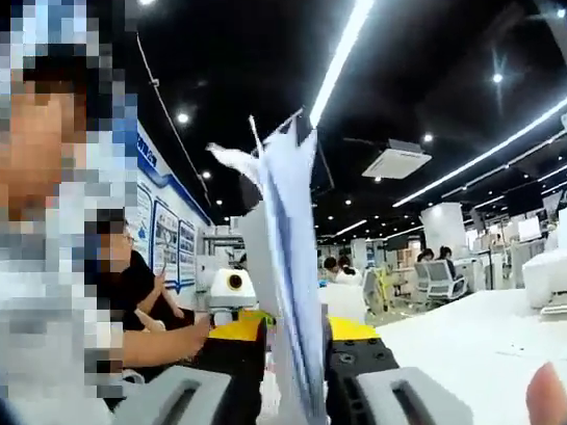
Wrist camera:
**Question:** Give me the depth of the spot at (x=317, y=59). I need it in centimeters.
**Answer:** 177.1 cm

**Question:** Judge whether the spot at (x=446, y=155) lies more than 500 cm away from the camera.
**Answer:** no

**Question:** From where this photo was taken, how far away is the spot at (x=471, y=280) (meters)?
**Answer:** 2.271 m

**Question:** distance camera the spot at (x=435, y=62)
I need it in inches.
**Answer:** 59.6 in

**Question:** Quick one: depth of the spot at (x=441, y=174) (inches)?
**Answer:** 148.2 in

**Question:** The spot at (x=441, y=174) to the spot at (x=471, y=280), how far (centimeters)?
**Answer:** 245.8 cm

